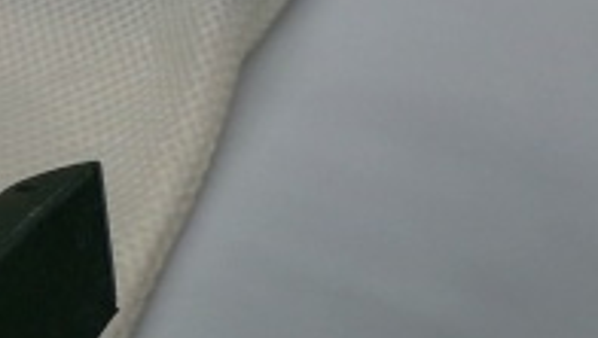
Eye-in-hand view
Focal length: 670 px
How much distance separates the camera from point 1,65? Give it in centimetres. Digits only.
22.4
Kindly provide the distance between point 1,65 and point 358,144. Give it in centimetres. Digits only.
12.1
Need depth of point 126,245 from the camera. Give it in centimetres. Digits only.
17.7
